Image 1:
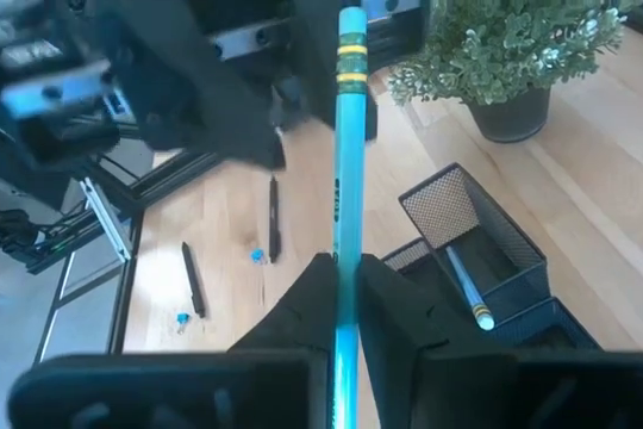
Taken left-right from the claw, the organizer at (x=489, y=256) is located 5.8 in right.
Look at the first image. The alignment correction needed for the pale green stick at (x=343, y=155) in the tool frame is 0.1 in left and 1.5 in up.
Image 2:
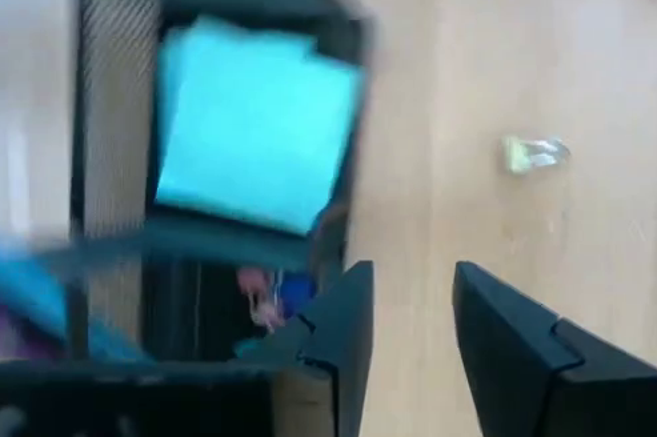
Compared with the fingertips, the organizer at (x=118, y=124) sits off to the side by 5.3 in left.
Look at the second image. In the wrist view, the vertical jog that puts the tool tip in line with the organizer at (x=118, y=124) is 0.9 in up.
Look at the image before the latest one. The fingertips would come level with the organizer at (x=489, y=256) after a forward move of 8.0 in.
